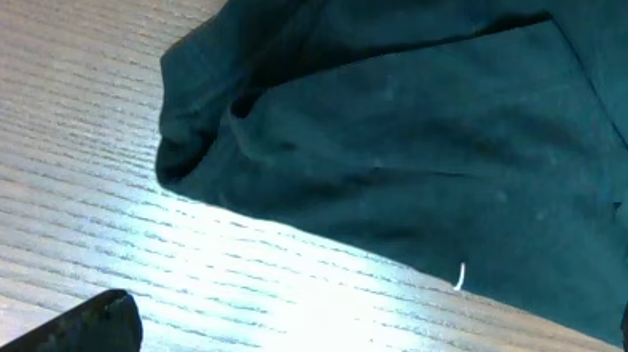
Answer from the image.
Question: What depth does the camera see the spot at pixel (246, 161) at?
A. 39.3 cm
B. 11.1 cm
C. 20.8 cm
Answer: C.

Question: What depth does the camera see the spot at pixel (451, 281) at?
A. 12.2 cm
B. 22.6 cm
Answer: B.

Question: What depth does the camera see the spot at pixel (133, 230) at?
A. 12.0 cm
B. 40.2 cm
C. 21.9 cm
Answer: C.

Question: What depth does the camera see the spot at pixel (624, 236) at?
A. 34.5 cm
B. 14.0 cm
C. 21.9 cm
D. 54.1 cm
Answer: C.

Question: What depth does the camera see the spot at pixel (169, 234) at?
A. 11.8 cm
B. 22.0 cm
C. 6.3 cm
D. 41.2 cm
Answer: B.

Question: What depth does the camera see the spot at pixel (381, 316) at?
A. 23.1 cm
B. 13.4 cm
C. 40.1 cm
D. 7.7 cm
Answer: A.

